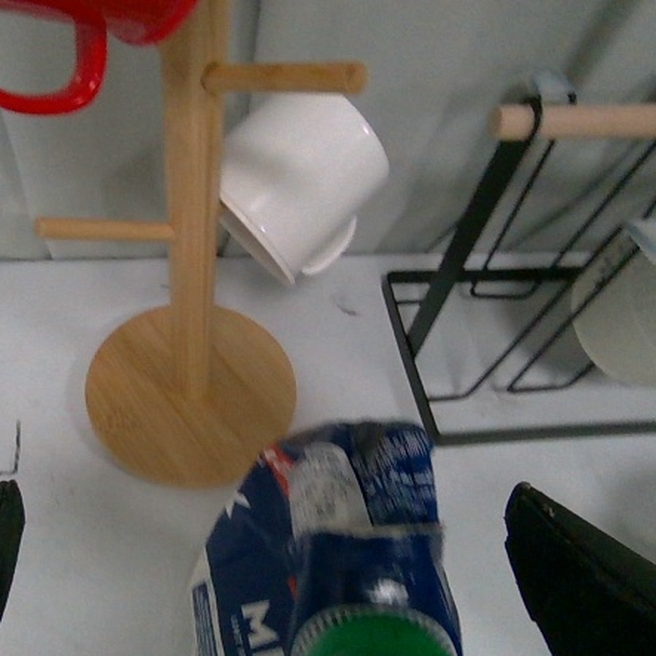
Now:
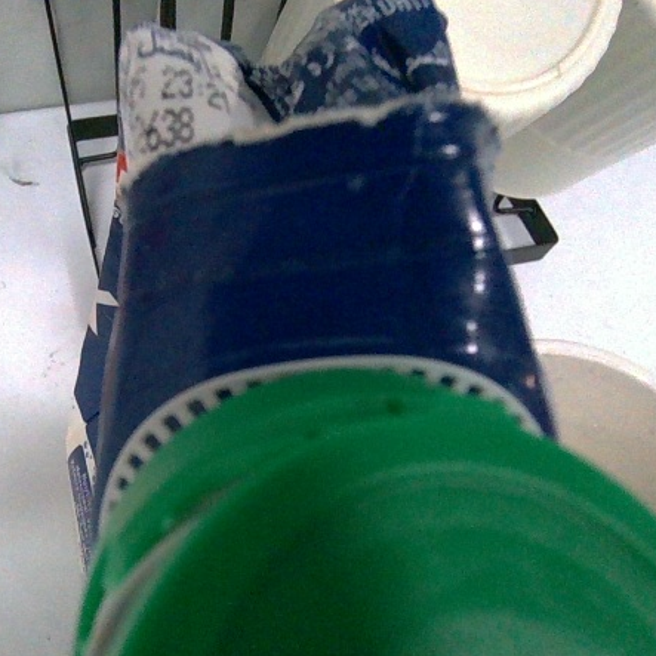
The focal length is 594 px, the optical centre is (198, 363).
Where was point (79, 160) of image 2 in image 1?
[395, 301]
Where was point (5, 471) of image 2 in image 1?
hidden
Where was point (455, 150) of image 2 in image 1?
moved
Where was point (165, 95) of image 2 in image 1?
moved
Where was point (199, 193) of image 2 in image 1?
moved
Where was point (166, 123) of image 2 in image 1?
moved
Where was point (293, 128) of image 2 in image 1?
moved
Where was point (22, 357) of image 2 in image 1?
hidden
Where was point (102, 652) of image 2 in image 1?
moved
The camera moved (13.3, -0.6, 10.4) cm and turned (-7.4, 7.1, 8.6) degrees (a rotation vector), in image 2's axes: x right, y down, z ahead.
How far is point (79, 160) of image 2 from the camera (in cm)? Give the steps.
Match in image 1: (395, 301)
Lens distortion: small
With the camera's turn undone = (395, 301) rotated by (7.4, -7.1, -8.6) degrees = (303, 202)
Disparity in x = 303 - 79 = 224 px
Pixels from centre = 303 - 198 = 105 px
Depth = (focal length × move right - pixels from centre × move ahead) / disparity = (594 × 13.3 - 105 × 10.4) / 224 = (7900.2 - 1092) / 224 = 6808.2 / 224 = 30.4 cm
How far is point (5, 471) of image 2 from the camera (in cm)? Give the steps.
Match in image 1: hidden, so can't triangulate
Estimated depth ≈ 23.5 cm
